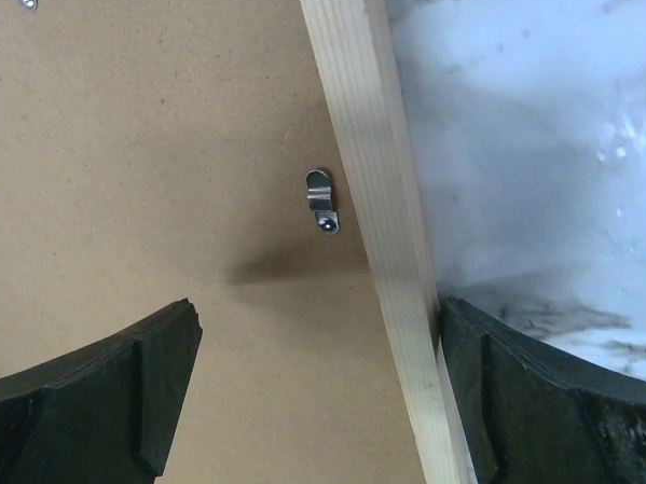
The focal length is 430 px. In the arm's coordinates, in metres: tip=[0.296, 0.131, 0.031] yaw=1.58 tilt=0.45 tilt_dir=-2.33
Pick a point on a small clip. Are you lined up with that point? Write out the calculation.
Small clip: at (321, 201)
Going straight down, the gripper lands at: (333, 282)
Offset right in the image ≈ -0.004 m
Offset up in the image ≈ 0.034 m
Image right, in the arm's axes = (cos(yaw), sin(yaw)) = (cos(1.58), sin(1.58)) = (-0.009, 1.000)
Image up, in the arm's axes = (-sin(yaw), cos(yaw)) = (-1.000, -0.009)
Move = offset right · image right + offset up · image up = -0.004 · (-0.009, 1.000) + 0.034 · (-1.000, -0.009) = (-0.034, -0.004) m
Goal = tip + move = (0.296, 0.131) + (-0.034, -0.004) = (0.262, 0.127) m
Length of the move = √((-0.034)² + (-0.004)²) = 0.034 m
Lined up (within 0.02 m)? 0.034 ≥ 0.02, so no
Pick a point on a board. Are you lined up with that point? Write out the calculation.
Board: at (149, 155)
Going straight down, the gripper lands at: (333, 282)
Offset right in the image ≈ -0.072 m
Offset up in the image ≈ 0.044 m
Image right, in the arm's axes = (cos(yaw), sin(yaw)) = (cos(1.58), sin(1.58)) = (-0.009, 1.000)
Image up, in the arm's axes = (-sin(yaw), cos(yaw)) = (-1.000, -0.009)
Move = offset right · image right + offset up · image up = -0.072 · (-0.009, 1.000) + 0.044 · (-1.000, -0.009) = (-0.043, -0.072) m
Goal = tip + move = (0.296, 0.131) + (-0.043, -0.072) = (0.253, 0.059) m
Length of the move = √((-0.043)² + (-0.072)²) = 0.084 m
Lined up (within 0.02 m)? 0.084 ≥ 0.02, so no
